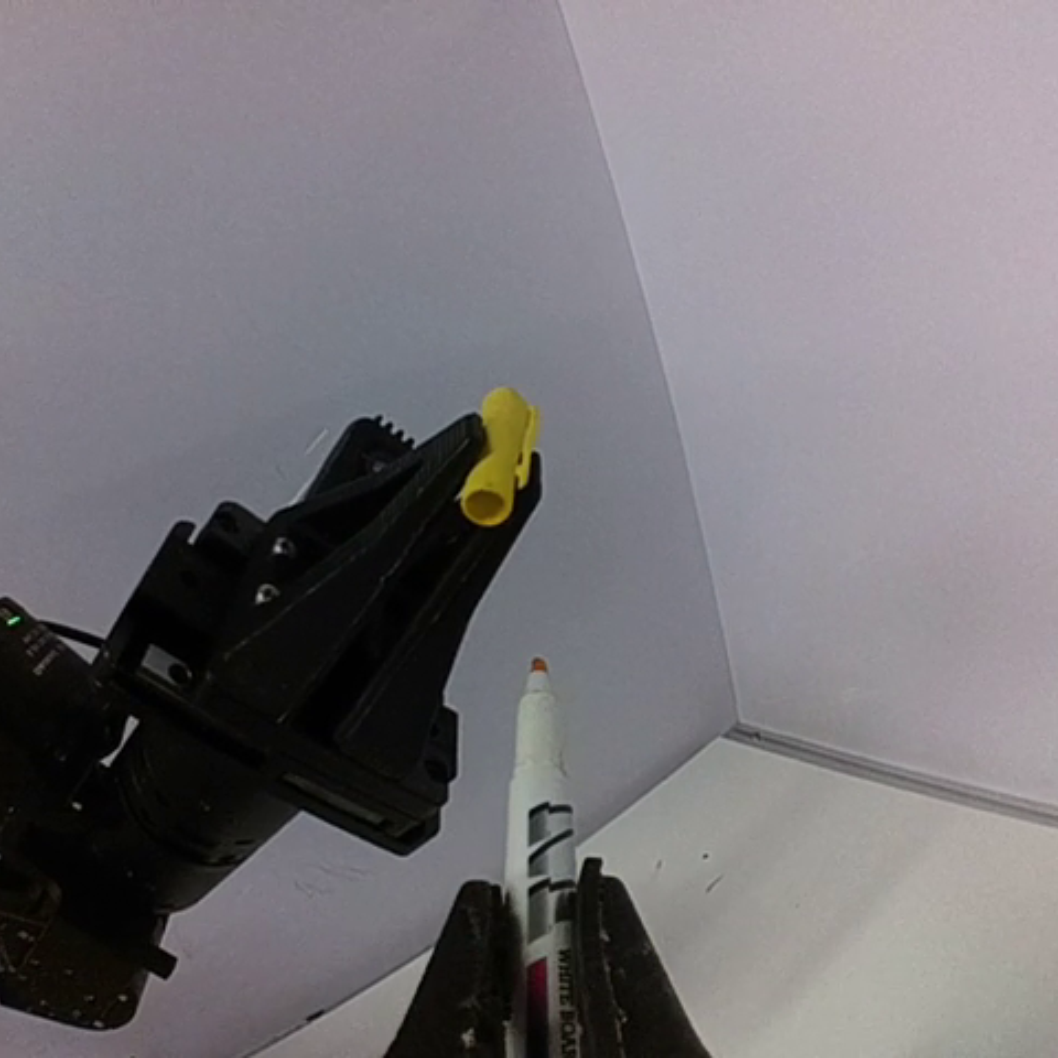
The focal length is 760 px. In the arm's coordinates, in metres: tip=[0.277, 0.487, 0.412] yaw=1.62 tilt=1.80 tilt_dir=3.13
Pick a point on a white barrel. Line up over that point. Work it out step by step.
White barrel: at (538, 821)
Going straight down, the gripper lands at: (555, 908)
Gap right in the image ≈ 0.001 m
Gap up in the image ≈ 0.011 m
Image right, in the arm's axes = (cos(yaw), sin(yaw)) = (cos(1.62), sin(1.62)) = (-0.049, 0.999)
Image up, in the arm's axes = (-sin(yaw), cos(yaw)) = (-0.999, -0.049)
Move = gap right × image right + gap up × image up = 0.001 × (-0.049, 0.999) + 0.011 × (-0.999, -0.049) = (-0.011, 0.000) m
Target = tip + move = (0.277, 0.487) + (-0.011, 0.000) = (0.266, 0.487) m
Length of the move = √((-0.011)² + 0.000²) = 0.011 m
Lined up before the move (within 0.02 m)? 0.011 < 0.02, so yes
